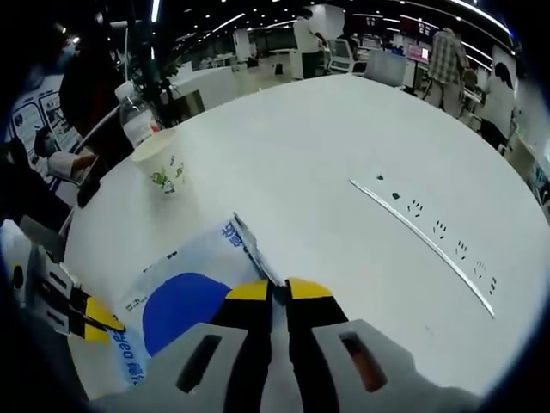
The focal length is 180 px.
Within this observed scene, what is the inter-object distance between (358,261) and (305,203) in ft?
0.275

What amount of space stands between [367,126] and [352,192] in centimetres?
18.3

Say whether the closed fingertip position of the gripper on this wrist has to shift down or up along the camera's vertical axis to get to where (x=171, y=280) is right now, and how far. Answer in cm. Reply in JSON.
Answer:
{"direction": "down", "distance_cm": 2.0}

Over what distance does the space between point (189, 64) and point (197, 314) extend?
3497 mm

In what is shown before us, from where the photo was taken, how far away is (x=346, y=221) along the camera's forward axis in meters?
0.174

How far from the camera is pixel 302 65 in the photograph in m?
2.730

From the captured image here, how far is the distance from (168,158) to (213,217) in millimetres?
91

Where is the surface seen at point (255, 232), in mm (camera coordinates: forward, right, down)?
(179, -23, 30)

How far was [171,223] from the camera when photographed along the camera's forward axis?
19.9 cm

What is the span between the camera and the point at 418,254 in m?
0.136

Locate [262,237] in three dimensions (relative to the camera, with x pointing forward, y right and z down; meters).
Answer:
(0.174, -0.015, 0.034)

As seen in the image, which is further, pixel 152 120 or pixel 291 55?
pixel 291 55

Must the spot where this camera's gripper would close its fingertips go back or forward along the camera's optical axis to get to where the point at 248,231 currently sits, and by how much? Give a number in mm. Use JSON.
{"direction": "forward", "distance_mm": 50}

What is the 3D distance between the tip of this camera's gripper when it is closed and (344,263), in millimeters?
50

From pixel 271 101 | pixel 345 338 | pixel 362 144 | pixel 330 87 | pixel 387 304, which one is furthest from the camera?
pixel 330 87

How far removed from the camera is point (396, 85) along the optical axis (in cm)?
127.3

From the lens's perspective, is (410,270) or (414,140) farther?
(414,140)

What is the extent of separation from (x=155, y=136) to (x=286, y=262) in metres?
0.235

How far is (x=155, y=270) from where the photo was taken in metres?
0.154

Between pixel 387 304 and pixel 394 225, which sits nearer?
pixel 387 304

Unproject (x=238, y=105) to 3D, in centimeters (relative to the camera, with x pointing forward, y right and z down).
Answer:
(43.9, -10.9, -26.7)

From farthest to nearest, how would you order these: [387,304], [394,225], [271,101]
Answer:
[271,101] → [394,225] → [387,304]

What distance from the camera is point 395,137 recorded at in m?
0.267

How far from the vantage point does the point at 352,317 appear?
0.377ft

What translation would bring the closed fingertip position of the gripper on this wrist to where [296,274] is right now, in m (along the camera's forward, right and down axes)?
(0.019, 0.004, 0.006)

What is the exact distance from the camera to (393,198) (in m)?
0.183

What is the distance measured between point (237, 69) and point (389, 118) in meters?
5.584
